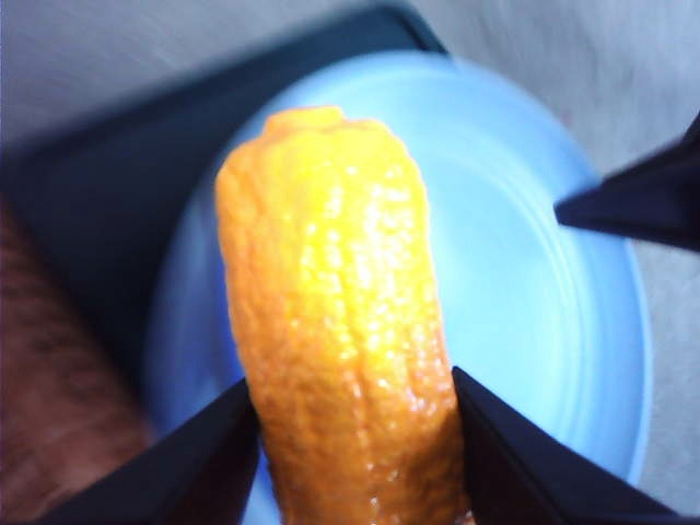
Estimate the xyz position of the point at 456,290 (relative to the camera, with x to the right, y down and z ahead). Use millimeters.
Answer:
(45, 13, 229)

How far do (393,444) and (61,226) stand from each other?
0.711 feet

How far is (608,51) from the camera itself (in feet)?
1.439

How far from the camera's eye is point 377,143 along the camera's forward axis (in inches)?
3.78

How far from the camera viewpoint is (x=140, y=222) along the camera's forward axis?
0.251 m

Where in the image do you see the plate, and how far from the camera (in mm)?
[547,327], 247 mm

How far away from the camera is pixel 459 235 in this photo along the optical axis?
0.232 meters

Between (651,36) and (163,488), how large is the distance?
552 millimetres

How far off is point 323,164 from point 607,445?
0.245 metres

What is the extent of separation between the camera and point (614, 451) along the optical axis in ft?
0.868

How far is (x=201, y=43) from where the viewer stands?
0.309 metres

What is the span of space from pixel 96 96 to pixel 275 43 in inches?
4.56

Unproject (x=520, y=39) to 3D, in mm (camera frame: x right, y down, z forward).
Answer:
(132, -182, 407)

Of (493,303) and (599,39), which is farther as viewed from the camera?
(599,39)

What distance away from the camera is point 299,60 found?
0.325m

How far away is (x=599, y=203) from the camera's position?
195 millimetres

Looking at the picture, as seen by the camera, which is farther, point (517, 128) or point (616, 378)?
point (616, 378)

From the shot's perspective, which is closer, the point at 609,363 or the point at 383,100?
the point at 383,100

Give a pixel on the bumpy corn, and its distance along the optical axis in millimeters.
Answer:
[340, 327], 89 millimeters
